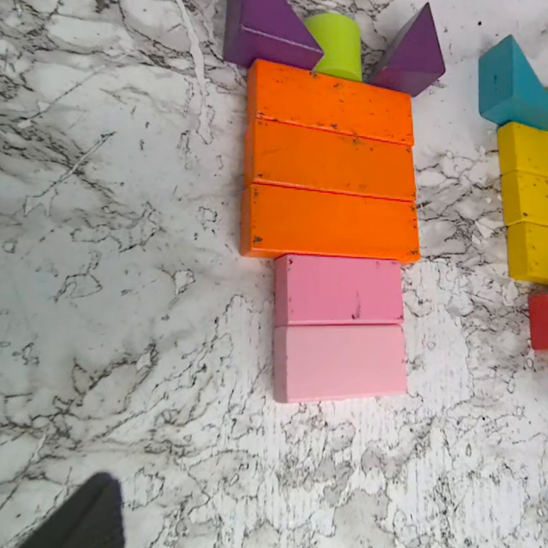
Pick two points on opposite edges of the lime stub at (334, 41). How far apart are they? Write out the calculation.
True size ≈ 3.2 cm
Opposite edges: (334, 12), (334, 76)
Size in the image = 76 - 12 = 64 px
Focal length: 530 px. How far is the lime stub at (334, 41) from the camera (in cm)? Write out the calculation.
Depth = focal length · true size / size in the image = 530 · 3.2 / 64 = 26.5 cm
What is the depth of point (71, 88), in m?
0.218
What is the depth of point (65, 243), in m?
0.204
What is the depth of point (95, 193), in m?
0.213
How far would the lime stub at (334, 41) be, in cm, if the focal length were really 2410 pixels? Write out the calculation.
Depth = focal length · true size / size in the image = 2410 · 3.2 / 64 = 120.5 cm
